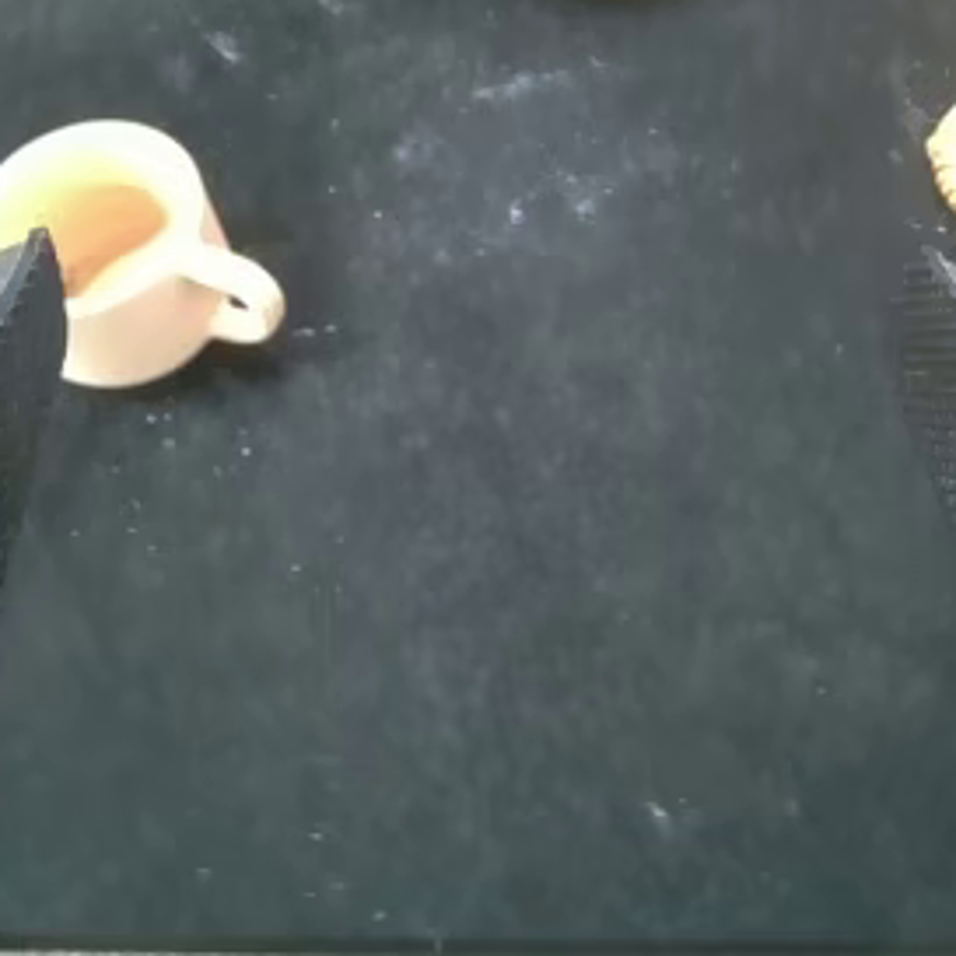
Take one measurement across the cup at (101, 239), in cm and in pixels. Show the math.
Real size ≈ 6.5 cm
Endpoints: (34, 141), (186, 364)
Apparent size = sqrt((186 - 34)^2 + (364 - 141)^2) = 270 px
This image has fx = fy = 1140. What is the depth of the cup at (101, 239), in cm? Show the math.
Depth = focal length * real size / apparent size = 1140 * 6.5 / 270 = 27.4 cm
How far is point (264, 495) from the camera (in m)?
0.26
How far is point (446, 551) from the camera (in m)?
0.24
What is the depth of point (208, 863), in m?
0.22
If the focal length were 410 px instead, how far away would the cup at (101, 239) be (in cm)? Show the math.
Depth = focal length * real size / apparent size = 410 * 6.5 / 270 = 9.9 cm
